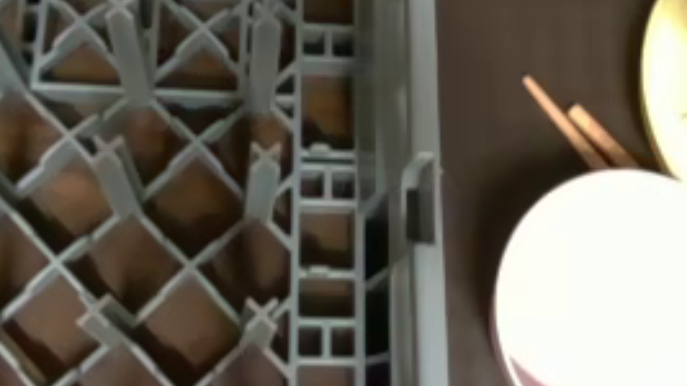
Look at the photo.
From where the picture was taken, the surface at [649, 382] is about 14.6 inches away.
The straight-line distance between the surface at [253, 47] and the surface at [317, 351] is 5.1 inches.
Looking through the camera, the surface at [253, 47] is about 13.6 inches away.
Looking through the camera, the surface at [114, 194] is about 13.2 inches away.
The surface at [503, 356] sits 12.9 inches from the camera.
